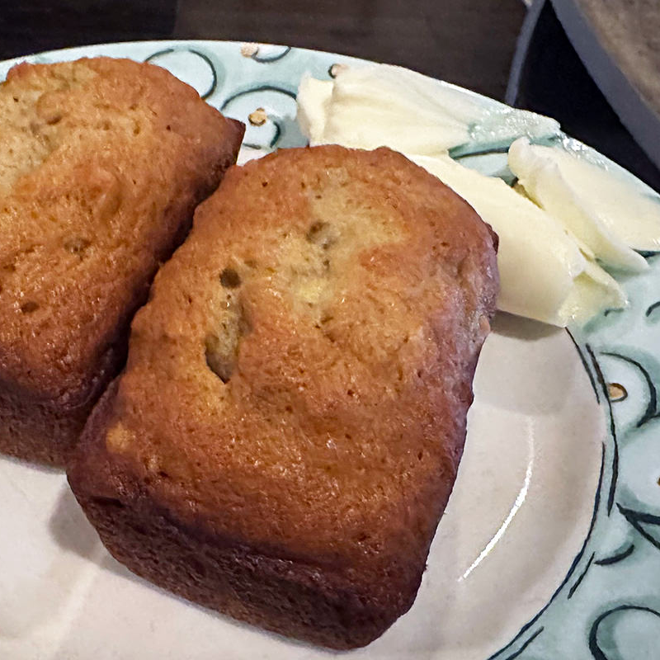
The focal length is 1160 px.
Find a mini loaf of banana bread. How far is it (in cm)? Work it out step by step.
Position in the image: (298, 396)
Edge pixels: (219, 610), (388, 150)
Size in the image = sqrt((388 - 219)^2 + (610 - 150)^2) = 490 px
Real size: about 9.0 cm
Depth = focal length * real size / size in the image = 1160 * 9.0 / 490 = 21.3 cm
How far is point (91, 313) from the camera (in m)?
0.225
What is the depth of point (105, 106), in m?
0.245
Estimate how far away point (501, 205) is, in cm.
27.5
